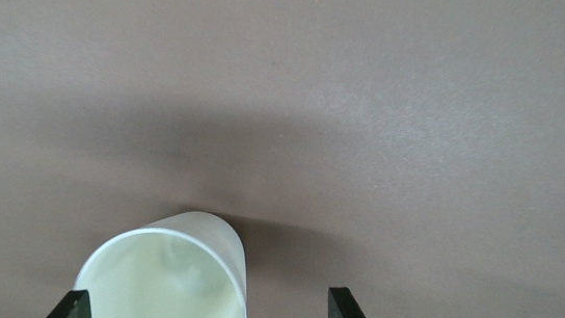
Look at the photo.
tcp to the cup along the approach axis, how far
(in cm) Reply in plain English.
To be level with the cup, the gripper must still advance 7.1 centimetres.
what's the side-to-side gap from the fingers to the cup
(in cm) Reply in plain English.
Laterally, the cup lies away from the gripper tips by 3.0 centimetres left.
